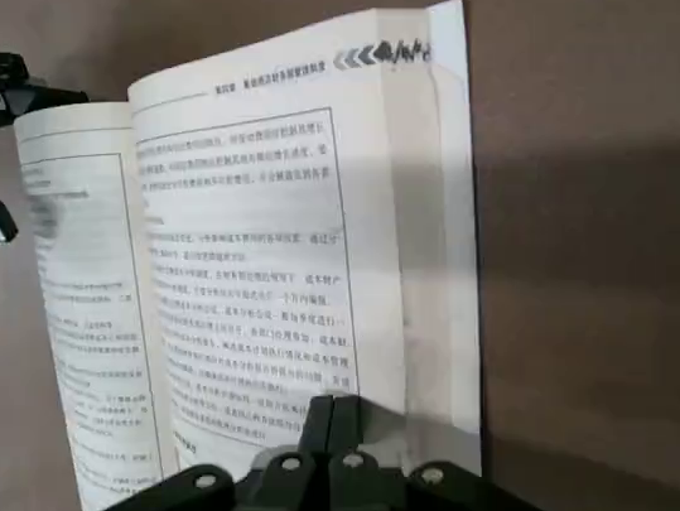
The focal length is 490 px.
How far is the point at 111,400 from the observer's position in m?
0.257

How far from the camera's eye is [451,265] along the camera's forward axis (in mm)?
127

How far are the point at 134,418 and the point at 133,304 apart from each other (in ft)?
0.194

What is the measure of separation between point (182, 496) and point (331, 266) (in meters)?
0.072

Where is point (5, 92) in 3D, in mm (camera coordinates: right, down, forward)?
(-164, -80, 246)

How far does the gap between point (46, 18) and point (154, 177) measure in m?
0.237

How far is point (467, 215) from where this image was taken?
12.2 cm

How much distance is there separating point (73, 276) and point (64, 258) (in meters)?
0.011

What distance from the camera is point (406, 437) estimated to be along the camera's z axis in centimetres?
14.1

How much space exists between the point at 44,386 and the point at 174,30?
46.3cm

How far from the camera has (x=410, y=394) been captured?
0.454ft

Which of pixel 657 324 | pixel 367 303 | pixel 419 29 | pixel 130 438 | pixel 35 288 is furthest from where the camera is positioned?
pixel 35 288

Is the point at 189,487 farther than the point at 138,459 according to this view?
No

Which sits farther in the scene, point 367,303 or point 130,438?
point 130,438

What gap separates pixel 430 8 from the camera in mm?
121

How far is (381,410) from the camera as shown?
14.3 centimetres

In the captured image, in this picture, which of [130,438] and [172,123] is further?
[130,438]

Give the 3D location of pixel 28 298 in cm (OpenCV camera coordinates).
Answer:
(-32.7, 4.5, 52.8)

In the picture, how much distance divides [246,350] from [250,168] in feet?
0.214

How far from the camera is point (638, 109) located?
3.65 inches

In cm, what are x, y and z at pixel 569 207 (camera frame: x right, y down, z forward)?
(5.1, -1.1, 10.6)

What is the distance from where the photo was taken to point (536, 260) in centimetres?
11.3

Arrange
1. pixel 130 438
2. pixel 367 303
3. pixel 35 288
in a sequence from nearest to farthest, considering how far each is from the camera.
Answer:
pixel 367 303
pixel 130 438
pixel 35 288
